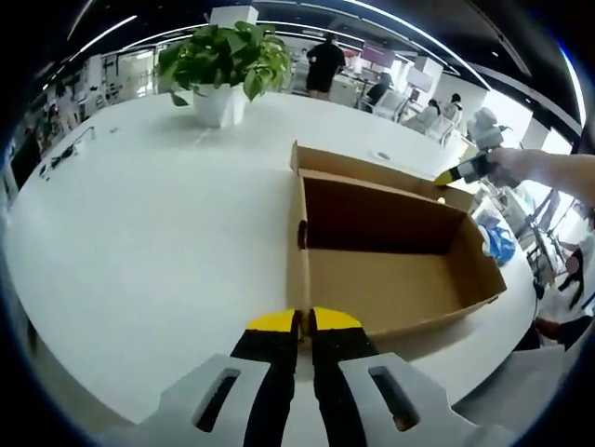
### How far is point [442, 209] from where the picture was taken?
about 0.231 m

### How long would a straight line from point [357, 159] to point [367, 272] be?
about 0.214 m

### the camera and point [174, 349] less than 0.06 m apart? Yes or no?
no

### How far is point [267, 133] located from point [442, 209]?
about 0.430 m

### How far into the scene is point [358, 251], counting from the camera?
about 0.259 m

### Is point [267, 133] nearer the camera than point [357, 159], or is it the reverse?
point [357, 159]

